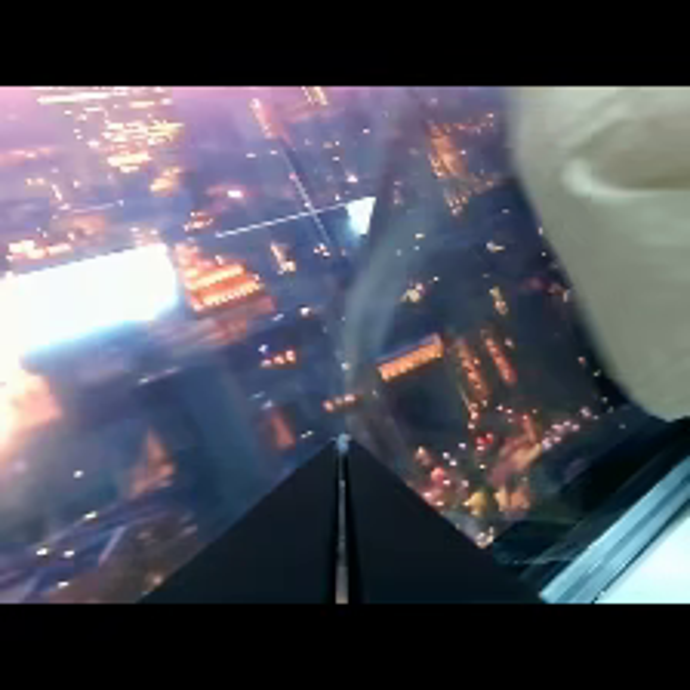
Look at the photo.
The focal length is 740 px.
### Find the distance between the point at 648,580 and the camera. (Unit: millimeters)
714 millimeters

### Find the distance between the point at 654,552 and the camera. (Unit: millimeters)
732 millimeters

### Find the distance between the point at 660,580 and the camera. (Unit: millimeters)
723 millimeters

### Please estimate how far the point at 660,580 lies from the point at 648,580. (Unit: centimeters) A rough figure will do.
2 centimeters

